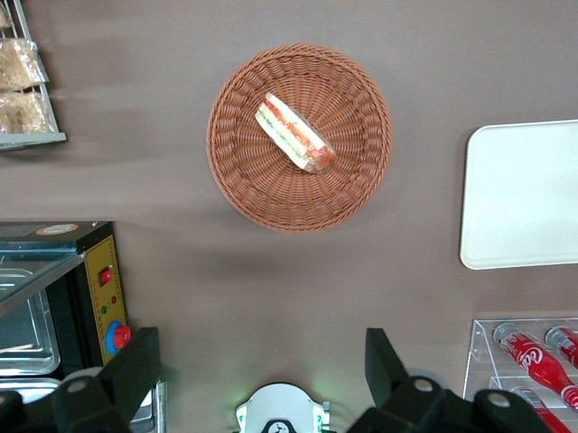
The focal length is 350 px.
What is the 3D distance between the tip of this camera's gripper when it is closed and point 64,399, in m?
0.083

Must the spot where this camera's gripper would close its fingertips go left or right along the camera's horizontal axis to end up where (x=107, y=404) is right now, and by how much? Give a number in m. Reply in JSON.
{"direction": "left", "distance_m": 0.038}

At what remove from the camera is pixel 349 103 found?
1.881 feet

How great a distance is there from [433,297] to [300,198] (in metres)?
0.335

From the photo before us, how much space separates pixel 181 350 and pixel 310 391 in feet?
0.948

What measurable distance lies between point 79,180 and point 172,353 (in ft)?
1.265

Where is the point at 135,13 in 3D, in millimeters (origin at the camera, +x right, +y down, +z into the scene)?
(-249, -330, 553)

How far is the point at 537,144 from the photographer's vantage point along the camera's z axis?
60.6 cm

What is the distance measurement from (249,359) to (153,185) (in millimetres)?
401

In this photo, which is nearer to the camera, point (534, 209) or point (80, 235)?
point (80, 235)

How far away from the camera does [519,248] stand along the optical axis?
0.660 metres

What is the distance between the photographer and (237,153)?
0.598m

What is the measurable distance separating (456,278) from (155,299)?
0.591 meters

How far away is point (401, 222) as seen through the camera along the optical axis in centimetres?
64.8

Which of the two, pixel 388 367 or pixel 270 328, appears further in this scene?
pixel 270 328

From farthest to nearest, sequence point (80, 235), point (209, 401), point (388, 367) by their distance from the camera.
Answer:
point (209, 401) > point (80, 235) > point (388, 367)

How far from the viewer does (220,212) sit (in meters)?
0.642

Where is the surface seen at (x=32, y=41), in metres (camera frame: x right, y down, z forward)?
(-0.416, -0.290, 0.562)

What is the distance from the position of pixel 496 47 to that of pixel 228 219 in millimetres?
535

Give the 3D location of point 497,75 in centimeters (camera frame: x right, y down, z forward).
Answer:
(34.2, -24.3, 57.8)

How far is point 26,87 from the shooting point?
1.803ft

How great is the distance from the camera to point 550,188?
62.8cm

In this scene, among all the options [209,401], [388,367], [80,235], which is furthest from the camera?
[209,401]

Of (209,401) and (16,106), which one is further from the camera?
(209,401)

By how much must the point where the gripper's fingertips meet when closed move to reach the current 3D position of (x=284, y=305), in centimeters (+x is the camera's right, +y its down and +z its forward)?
(-0.3, 11.5, 53.1)

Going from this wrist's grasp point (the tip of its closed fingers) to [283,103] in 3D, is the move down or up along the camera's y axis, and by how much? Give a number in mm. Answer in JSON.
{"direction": "up", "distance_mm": 233}

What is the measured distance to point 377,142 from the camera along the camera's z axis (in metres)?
0.565
